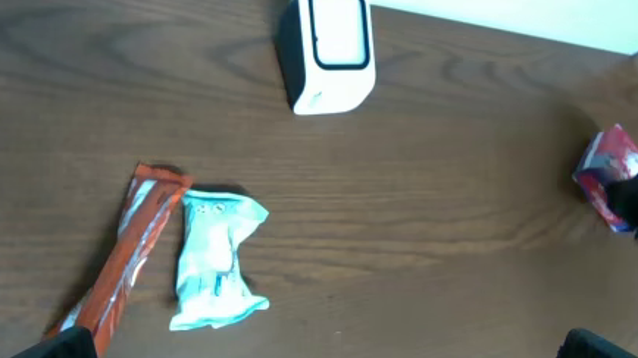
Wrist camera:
The camera depth at point column 596, row 229 is 739 mm.
The camera depth at point column 334, row 6 is 493 mm.
The camera depth at point column 146, row 121 is 452 mm.
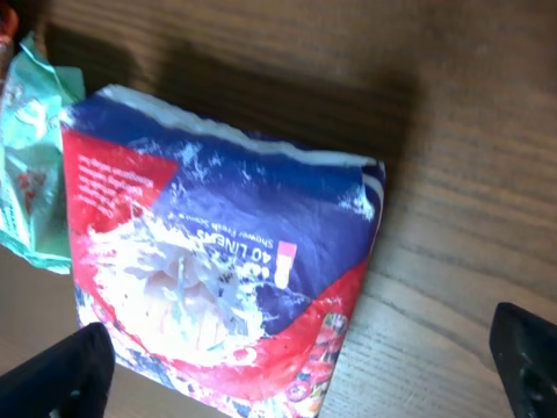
The camera depth at point column 91, row 115 is 152 mm.
The camera depth at point column 87, row 207 is 153 mm.
The camera depth at point column 333, row 280 is 126 mm.
